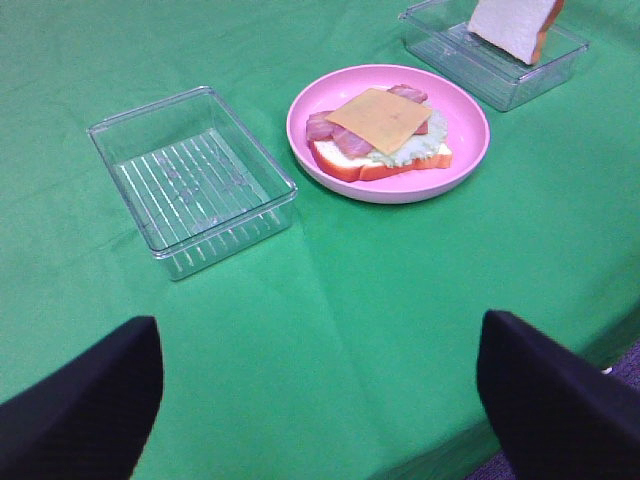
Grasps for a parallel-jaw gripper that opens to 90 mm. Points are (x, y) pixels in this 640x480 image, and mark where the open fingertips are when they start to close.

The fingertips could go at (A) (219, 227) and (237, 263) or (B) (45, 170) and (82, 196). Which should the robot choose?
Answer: A

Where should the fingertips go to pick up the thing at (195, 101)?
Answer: [[229, 167], [270, 145]]

